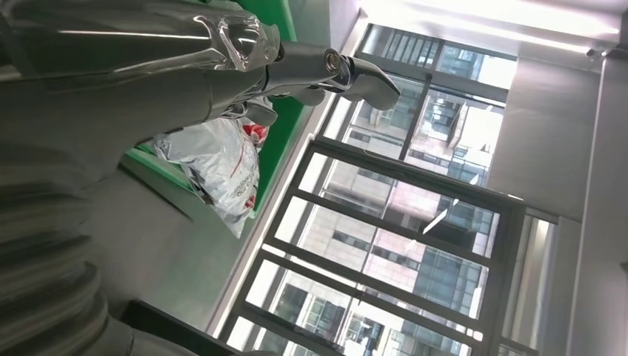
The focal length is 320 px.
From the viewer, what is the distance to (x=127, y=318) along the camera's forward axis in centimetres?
46.3
